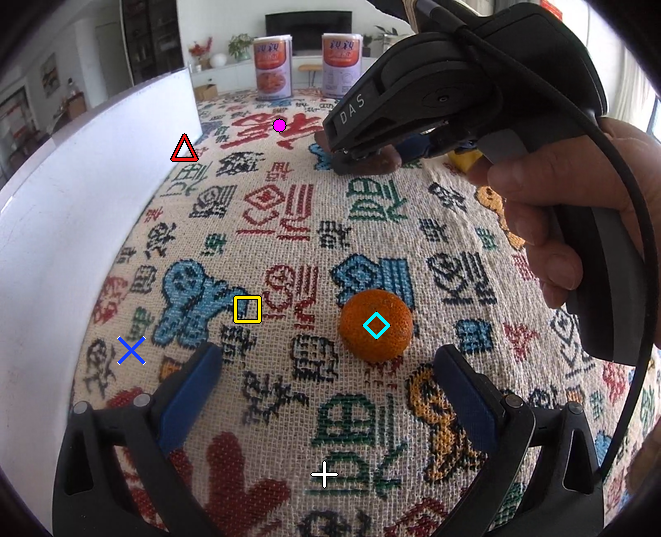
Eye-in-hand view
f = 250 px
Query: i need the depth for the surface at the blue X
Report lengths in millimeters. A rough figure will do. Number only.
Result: 106
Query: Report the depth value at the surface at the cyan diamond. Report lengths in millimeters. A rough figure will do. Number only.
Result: 97
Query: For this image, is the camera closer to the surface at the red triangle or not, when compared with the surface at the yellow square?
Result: nope
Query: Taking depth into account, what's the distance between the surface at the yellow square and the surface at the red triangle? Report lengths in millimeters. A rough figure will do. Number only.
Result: 226
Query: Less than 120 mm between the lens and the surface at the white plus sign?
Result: yep
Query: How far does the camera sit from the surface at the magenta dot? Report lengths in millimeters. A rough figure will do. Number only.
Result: 271
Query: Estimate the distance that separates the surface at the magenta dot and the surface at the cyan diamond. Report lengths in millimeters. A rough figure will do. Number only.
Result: 277
